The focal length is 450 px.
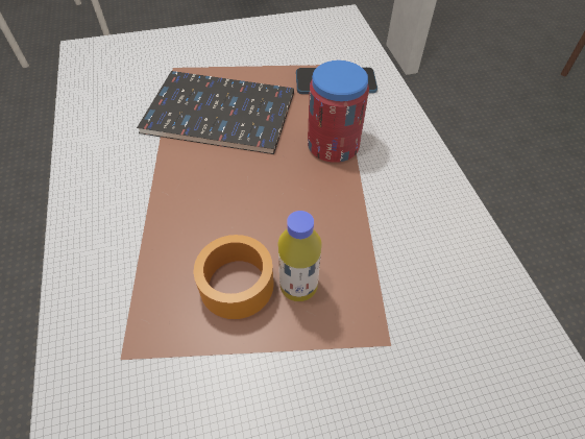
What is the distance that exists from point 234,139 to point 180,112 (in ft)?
0.396

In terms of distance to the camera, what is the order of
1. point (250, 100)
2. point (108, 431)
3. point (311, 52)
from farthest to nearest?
1. point (311, 52)
2. point (250, 100)
3. point (108, 431)

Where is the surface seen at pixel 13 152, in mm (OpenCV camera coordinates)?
(-1040, -248, 1706)

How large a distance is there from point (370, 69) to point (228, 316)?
1.894 ft

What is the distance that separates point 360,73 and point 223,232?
310 mm

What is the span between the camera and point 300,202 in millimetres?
704

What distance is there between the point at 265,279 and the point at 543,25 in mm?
2370

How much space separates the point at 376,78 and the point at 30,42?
6.355 feet

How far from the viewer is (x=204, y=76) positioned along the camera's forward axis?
0.870 metres

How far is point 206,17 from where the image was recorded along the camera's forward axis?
2272 millimetres

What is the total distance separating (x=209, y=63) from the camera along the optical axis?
919 mm

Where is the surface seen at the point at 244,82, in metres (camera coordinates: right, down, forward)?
(-0.091, -0.259, 0.859)

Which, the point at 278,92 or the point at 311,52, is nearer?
the point at 278,92

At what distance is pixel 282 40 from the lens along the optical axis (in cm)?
96.9

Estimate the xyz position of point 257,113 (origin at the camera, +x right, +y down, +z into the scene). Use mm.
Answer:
(-63, -190, 808)

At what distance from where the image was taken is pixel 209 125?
78.8 centimetres

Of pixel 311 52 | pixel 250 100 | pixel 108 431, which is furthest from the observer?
pixel 311 52

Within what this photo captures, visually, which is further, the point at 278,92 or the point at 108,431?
the point at 278,92

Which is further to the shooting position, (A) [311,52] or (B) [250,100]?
(A) [311,52]

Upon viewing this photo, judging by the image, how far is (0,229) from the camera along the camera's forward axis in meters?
1.497

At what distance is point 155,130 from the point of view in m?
0.780

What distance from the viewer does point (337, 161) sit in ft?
2.445

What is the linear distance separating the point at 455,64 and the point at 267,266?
183.3 cm
